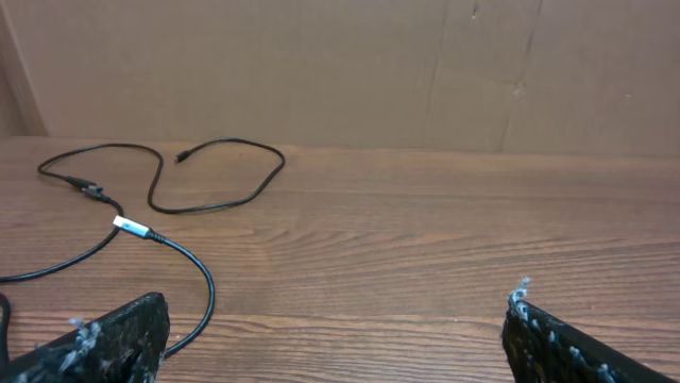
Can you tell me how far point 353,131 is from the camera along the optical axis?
2.017 feet

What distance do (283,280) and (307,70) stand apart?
1.200 ft

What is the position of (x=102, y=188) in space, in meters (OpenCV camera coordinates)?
(-0.320, -0.004, 0.459)

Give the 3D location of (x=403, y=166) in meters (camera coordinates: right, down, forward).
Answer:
(0.100, -0.042, 0.562)

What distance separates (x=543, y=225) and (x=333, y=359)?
0.324 m

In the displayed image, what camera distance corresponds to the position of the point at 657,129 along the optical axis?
2.036 ft

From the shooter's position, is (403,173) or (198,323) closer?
(198,323)

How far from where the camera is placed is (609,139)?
24.77 inches

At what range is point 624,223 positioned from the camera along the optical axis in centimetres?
44.1

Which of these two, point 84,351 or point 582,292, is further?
point 582,292

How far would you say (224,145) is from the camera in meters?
0.610

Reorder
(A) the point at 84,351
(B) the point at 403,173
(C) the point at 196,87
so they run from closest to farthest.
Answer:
(A) the point at 84,351, (B) the point at 403,173, (C) the point at 196,87

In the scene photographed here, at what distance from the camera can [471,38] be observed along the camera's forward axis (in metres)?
0.544

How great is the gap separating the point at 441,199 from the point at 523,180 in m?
0.159

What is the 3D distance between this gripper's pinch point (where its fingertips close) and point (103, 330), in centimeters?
5.4

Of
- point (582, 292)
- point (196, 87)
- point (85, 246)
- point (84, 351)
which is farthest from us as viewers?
point (196, 87)

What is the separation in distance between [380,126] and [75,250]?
18.33 inches

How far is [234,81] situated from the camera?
57.1cm

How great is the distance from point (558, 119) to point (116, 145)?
77.7 cm

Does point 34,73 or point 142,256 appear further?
point 34,73

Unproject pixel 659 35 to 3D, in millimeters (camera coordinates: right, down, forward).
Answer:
(507, -249, 546)

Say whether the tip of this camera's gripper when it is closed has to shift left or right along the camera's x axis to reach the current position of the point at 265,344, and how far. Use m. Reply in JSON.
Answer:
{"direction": "left", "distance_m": 0.060}

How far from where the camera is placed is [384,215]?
0.439m

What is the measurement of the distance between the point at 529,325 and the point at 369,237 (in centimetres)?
31.5

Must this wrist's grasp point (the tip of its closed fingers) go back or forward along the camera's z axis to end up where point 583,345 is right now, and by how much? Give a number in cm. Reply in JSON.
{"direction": "back", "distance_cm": 2.8}

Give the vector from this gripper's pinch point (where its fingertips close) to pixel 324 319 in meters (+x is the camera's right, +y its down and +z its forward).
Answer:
(-0.013, 0.076, 0.201)

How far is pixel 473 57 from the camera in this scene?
558 mm
